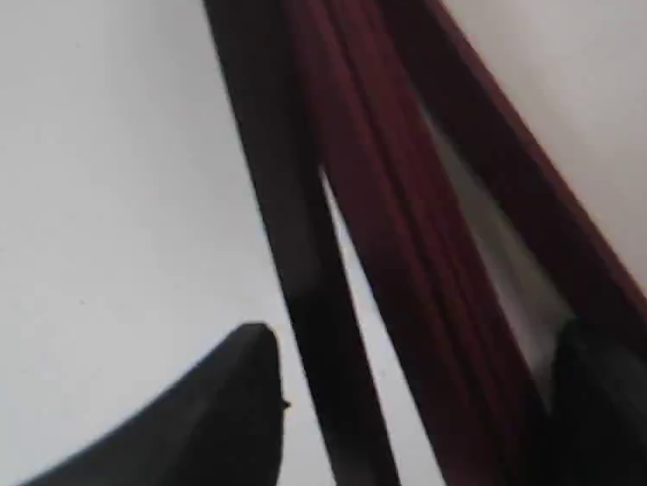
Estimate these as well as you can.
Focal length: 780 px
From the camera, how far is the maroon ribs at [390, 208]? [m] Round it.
0.10 metres
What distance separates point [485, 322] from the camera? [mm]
108 millimetres
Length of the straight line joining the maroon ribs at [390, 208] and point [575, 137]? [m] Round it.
0.03 metres
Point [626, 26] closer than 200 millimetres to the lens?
yes
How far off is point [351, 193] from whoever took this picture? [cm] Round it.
11 centimetres
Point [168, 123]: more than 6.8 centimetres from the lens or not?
yes
